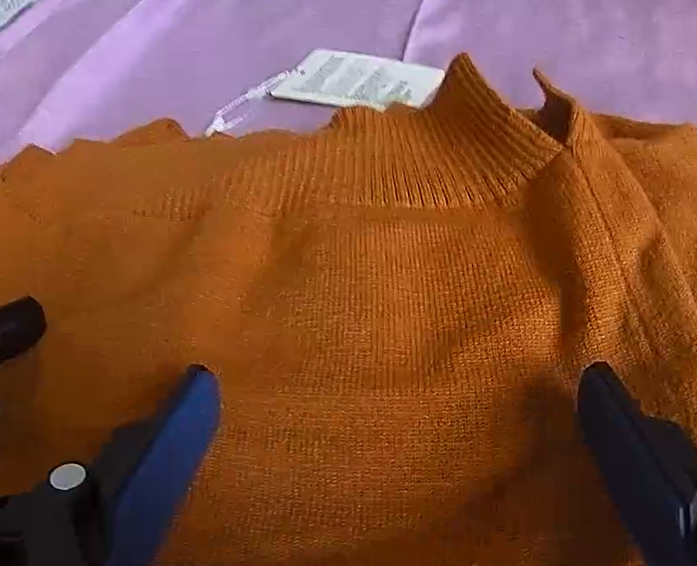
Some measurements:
(1) Find a tag. Give the pixel, then the depth in inches. If it isn't there, say None.
Solution: (356, 77), 9.7 inches
